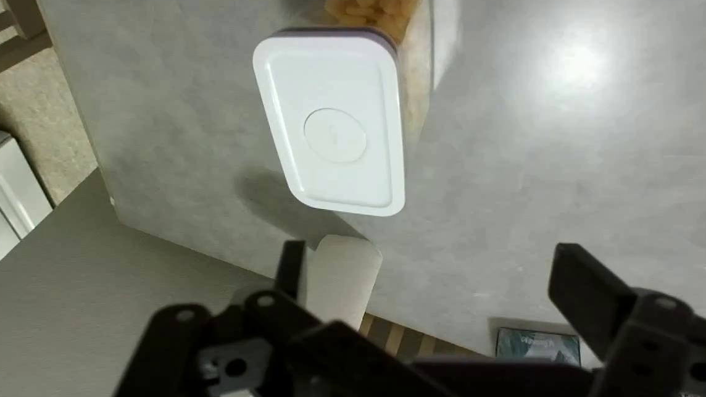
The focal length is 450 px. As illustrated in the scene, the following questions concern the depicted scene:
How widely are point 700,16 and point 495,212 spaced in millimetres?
281

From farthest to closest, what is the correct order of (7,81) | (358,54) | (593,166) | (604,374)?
(7,81), (593,166), (358,54), (604,374)

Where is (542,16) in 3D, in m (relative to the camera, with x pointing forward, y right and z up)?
(0.403, 0.167, 0.160)

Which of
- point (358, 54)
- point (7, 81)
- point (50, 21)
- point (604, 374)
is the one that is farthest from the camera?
point (7, 81)

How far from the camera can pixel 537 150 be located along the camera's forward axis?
1.630ft

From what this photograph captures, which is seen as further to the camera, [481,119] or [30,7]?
[30,7]

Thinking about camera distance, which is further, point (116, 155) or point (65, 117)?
point (65, 117)

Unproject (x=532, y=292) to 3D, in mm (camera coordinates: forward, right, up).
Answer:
(661, 262, -137)

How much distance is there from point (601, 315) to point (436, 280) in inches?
23.43

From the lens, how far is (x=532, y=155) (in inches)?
19.77

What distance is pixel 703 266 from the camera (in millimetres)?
535

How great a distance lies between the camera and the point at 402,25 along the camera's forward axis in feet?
1.177

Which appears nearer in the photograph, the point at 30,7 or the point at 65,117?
the point at 30,7

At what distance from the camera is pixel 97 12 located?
0.549m

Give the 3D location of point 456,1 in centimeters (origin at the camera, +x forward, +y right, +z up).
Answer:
(41.5, 9.4, 17.9)

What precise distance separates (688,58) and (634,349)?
40.9 cm

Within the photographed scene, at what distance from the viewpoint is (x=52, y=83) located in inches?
62.22

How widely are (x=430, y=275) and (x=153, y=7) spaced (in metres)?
0.522

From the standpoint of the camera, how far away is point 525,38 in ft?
1.378

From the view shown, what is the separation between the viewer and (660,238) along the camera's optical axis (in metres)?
0.526

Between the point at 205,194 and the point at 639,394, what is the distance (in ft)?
2.398

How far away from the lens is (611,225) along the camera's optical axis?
21.06 inches

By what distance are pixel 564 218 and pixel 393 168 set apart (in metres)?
0.301
